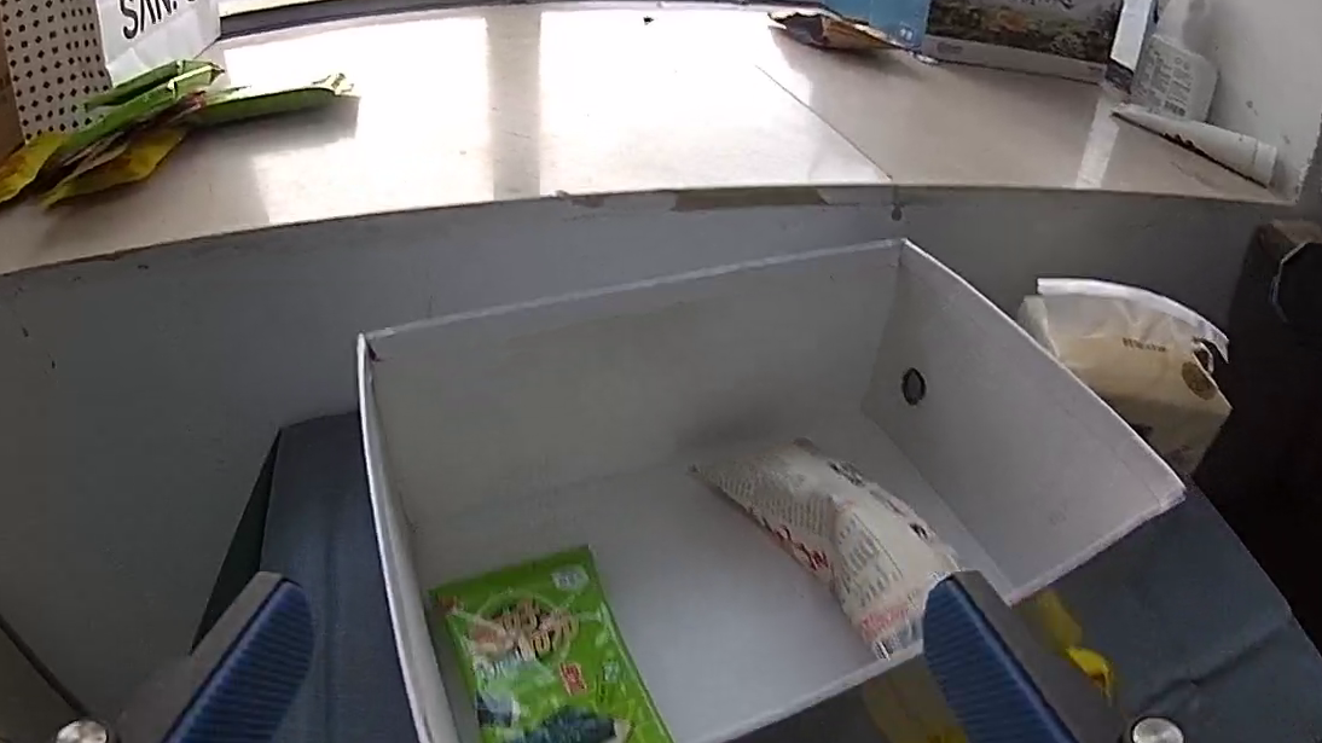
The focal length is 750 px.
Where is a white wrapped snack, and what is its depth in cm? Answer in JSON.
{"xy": [825, 538], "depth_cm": 31.3}
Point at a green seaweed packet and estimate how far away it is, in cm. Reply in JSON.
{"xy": [548, 671], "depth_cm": 29.1}
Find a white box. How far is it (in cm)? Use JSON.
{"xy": [638, 375], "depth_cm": 36.1}
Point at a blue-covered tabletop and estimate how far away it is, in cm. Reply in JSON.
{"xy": [324, 532], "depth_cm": 36.2}
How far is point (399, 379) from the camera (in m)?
0.313
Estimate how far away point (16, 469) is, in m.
0.394
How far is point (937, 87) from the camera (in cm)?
61.0
